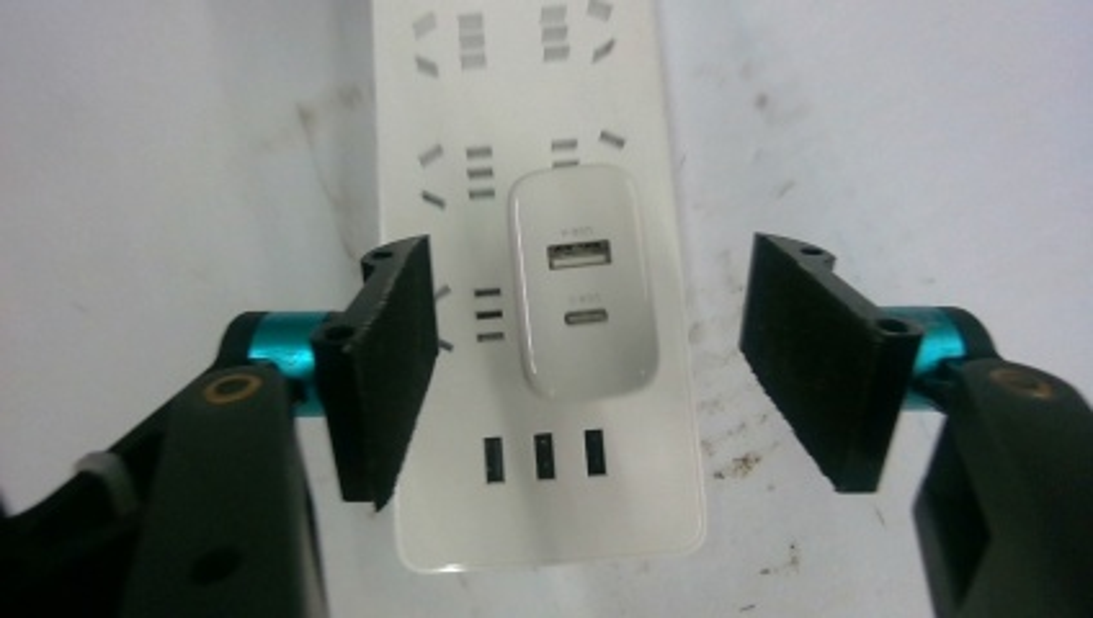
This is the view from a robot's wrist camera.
How far should the jaws open to grab the charger located at (x=583, y=284) in cm? -> Approx. 3.6 centimeters.
i need the depth for the charger located at (x=583, y=284)
(Unit: cm) -> Approx. 16.0 centimeters.
how long is the charger located at (x=583, y=284)
(Unit: cm) -> Approx. 6.7 centimeters.
